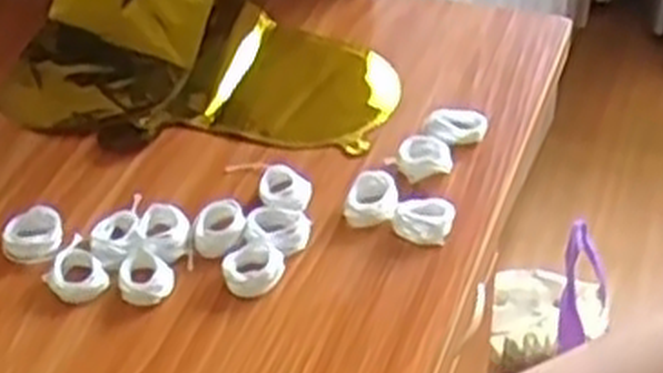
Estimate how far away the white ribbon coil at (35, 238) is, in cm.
55.6
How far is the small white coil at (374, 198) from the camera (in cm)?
56.2
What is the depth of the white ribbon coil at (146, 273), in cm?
53.2
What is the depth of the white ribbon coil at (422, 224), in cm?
54.9
